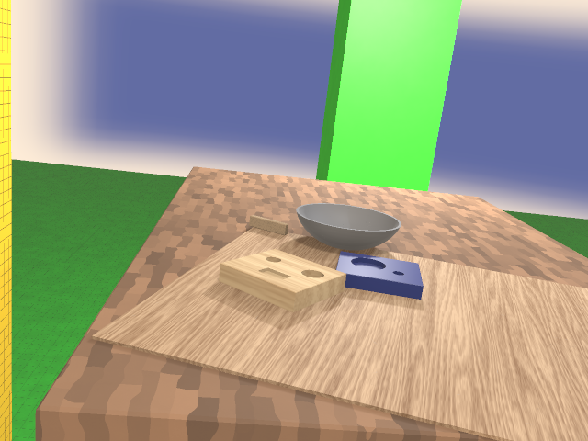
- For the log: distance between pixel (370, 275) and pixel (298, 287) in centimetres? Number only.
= 10.0
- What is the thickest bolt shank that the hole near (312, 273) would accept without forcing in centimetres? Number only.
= 2.2
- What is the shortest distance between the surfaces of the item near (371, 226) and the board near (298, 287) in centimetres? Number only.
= 8.3
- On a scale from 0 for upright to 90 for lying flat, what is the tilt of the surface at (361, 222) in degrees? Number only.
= 42
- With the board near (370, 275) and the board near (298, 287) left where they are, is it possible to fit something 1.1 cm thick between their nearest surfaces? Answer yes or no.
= no
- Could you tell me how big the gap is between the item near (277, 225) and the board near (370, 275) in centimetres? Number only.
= 10.8
